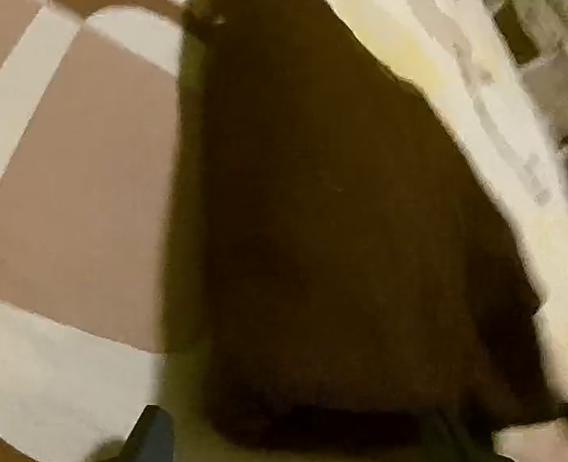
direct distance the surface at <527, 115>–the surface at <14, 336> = 107cm
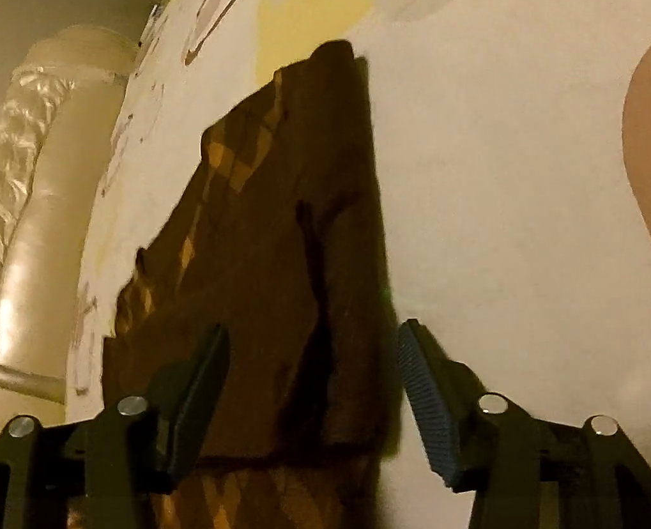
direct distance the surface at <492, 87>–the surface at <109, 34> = 210cm
